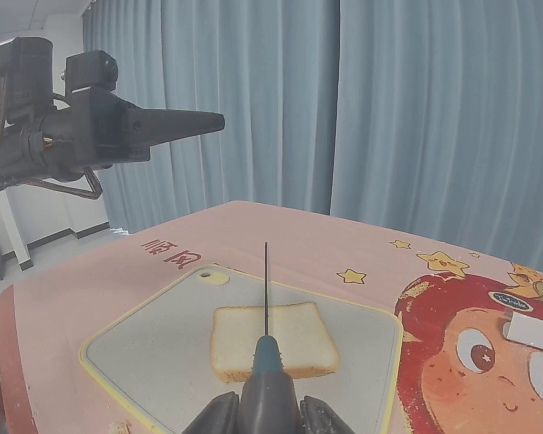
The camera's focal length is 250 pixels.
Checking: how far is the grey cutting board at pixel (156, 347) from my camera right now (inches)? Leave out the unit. 7.2
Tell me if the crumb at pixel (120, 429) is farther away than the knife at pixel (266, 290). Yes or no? No.
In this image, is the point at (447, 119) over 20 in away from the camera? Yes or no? Yes.
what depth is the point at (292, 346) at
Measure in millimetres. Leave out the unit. 172
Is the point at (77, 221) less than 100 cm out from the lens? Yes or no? No.
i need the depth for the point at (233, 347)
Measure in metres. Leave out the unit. 0.172
